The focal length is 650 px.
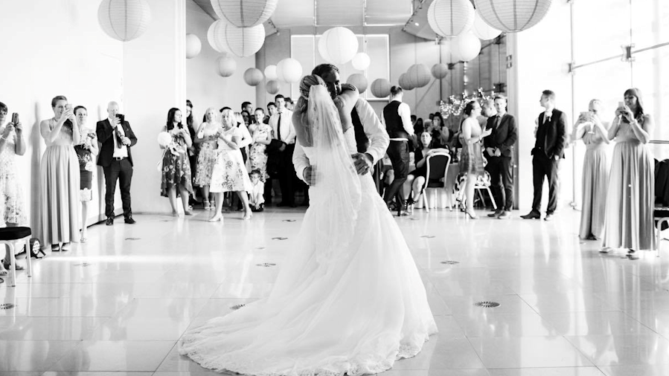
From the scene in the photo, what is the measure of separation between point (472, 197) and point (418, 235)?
2002 millimetres

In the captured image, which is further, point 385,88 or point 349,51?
point 385,88

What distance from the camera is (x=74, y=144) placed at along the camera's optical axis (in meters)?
6.60

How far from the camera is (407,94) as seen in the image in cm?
1862

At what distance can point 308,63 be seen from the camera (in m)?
18.8

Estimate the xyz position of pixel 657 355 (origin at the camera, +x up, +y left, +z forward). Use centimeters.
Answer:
(-82, -158, 321)

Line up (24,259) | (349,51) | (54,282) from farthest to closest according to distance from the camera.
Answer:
(349,51), (24,259), (54,282)

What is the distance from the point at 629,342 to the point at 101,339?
9.22 ft

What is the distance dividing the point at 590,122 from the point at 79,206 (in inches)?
215

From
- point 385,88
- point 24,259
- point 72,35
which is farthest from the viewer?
point 385,88

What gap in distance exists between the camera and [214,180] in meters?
8.93

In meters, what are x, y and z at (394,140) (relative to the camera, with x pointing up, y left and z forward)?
(0.66, -0.83, 8.97)

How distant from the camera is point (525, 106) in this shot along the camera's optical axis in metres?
10.1

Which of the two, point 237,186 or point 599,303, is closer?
point 599,303

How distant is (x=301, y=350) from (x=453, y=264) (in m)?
2.91

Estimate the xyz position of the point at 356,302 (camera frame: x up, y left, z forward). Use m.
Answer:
(-0.58, -0.11, 3.28)

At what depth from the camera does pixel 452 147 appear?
422 inches

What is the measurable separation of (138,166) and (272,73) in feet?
21.3

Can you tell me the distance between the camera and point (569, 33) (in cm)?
1020

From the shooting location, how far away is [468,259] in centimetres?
597

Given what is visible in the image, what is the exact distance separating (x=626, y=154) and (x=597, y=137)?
1.19 m

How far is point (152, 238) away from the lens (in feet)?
24.3

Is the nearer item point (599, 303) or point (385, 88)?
point (599, 303)
